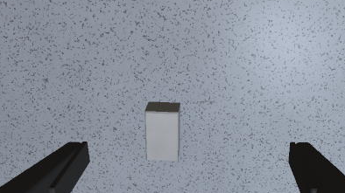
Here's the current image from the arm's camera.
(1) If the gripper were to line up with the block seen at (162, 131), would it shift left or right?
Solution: Left.
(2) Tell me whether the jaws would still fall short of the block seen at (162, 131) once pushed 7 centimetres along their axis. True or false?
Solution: True.
